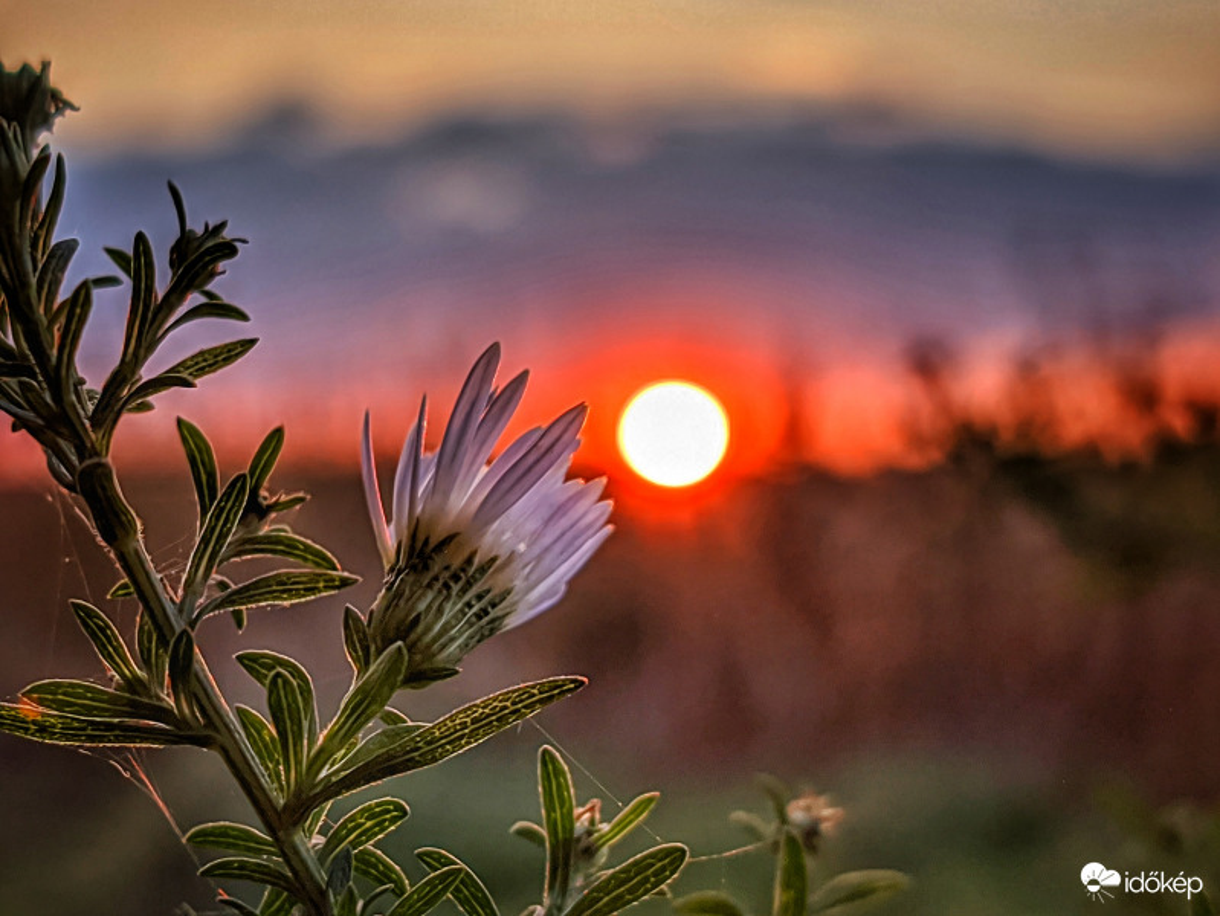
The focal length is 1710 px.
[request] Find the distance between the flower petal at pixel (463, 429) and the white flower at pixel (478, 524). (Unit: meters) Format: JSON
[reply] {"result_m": 0.008}
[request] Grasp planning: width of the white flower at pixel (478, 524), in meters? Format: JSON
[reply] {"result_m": 0.017}
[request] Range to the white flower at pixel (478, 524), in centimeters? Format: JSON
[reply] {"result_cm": 12.4}
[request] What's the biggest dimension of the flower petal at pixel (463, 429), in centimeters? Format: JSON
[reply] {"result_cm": 1.2}
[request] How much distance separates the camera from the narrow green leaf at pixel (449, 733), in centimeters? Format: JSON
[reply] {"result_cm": 11.1}
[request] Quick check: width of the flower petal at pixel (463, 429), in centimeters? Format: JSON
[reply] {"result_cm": 0.2}
